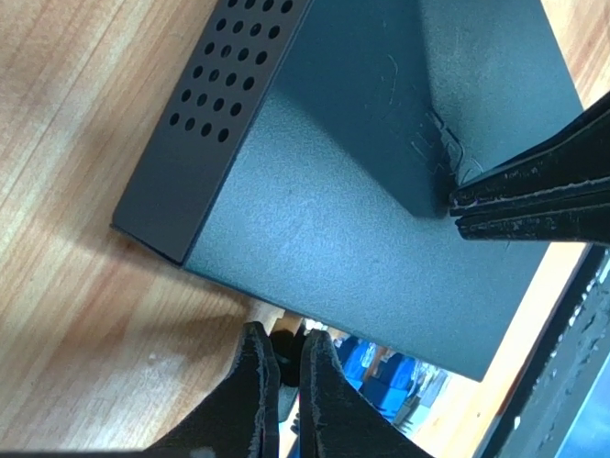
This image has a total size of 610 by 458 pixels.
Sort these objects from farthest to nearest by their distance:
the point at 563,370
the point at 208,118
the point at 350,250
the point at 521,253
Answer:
the point at 563,370, the point at 521,253, the point at 350,250, the point at 208,118

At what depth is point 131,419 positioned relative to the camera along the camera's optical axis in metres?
0.135

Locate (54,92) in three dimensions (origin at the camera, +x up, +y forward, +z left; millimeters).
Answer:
(23, 101, 42)

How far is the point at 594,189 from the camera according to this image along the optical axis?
0.116m

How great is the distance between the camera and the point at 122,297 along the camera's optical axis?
123 mm

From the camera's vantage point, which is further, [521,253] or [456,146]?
[521,253]

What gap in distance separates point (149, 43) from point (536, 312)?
10.54 inches

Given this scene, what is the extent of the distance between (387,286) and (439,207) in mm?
25

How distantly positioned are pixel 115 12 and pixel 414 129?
0.220 ft

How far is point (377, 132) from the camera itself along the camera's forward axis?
12.7cm

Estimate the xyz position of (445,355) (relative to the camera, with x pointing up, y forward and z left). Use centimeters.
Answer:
(-4.0, 18.6, -4.4)

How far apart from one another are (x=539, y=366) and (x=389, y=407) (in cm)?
21.0

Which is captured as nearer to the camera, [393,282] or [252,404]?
[252,404]

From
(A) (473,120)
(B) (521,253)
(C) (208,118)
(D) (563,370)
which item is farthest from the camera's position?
(D) (563,370)

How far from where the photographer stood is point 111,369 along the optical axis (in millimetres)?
127

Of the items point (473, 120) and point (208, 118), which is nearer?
point (208, 118)

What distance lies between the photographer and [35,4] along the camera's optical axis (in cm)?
9.5

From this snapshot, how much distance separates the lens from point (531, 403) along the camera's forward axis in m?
0.361

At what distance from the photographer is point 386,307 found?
151mm

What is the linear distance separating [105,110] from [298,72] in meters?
0.036

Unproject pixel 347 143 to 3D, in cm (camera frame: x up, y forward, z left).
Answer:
(1.7, 12.1, -0.8)

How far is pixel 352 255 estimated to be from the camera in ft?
0.439

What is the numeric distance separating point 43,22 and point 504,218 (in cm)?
10.3
